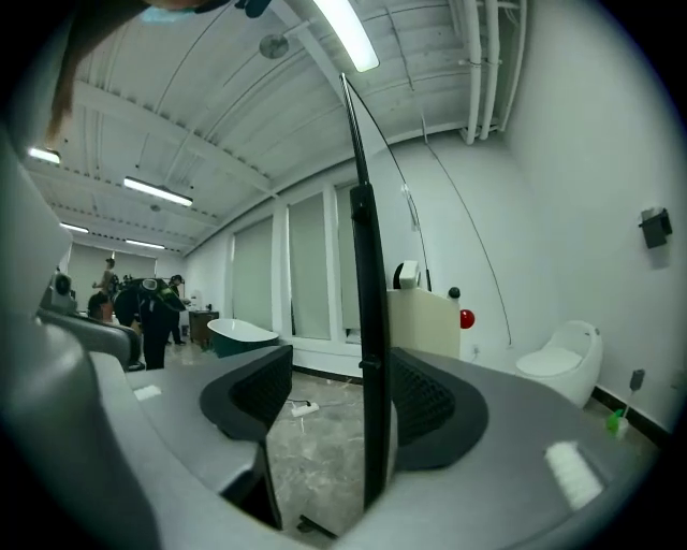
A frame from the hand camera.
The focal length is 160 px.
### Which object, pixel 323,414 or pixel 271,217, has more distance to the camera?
Pixel 271,217.

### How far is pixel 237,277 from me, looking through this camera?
Approximately 9.6 feet.

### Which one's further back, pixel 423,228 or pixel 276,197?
Pixel 276,197.

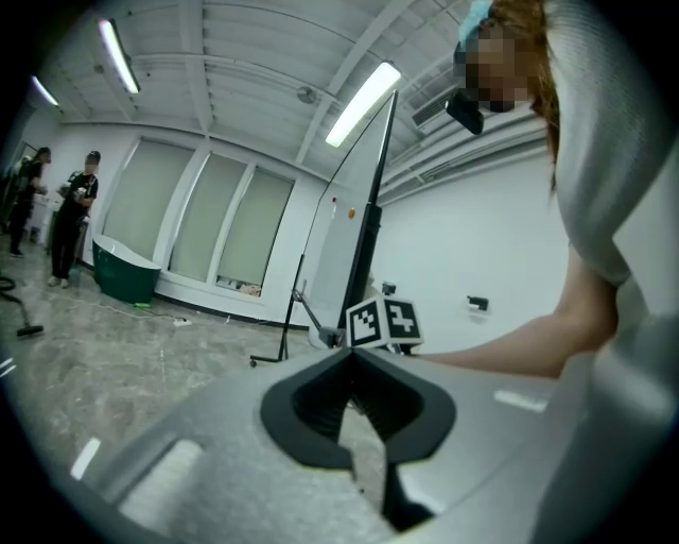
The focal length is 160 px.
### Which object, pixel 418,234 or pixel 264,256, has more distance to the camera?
Pixel 264,256.

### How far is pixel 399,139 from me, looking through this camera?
Approximately 5.2 feet.

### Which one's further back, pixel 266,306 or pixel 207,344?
Pixel 266,306.

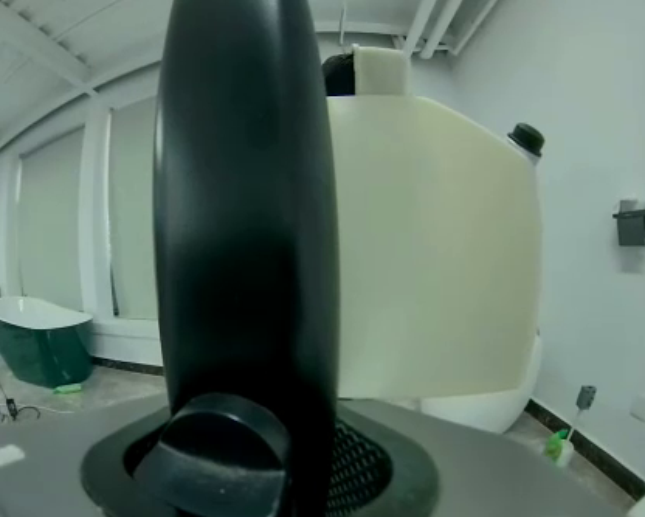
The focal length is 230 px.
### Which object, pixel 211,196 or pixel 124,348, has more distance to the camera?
Pixel 124,348.

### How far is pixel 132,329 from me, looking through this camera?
Approximately 4.5 feet.

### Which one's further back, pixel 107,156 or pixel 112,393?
Pixel 107,156.

